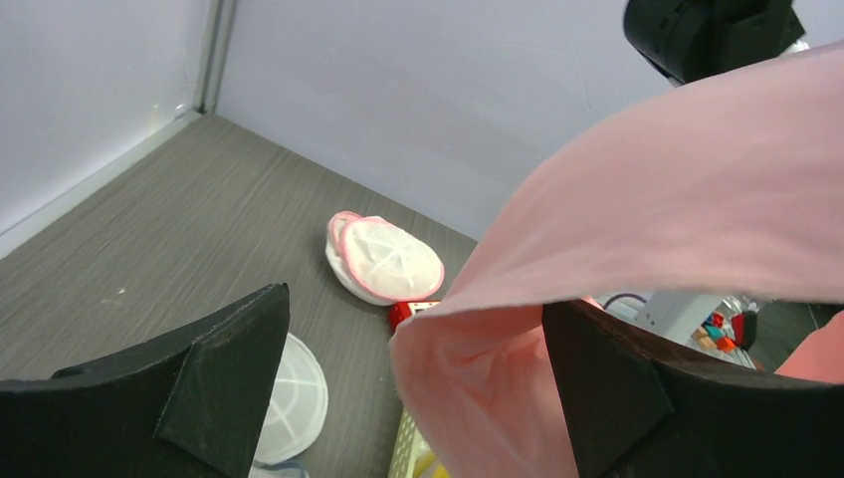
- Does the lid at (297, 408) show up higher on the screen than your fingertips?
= No
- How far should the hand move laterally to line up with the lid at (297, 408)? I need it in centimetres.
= left: 12.4
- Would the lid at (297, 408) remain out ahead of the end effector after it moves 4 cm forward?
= Yes
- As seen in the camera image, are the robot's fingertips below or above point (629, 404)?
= Above
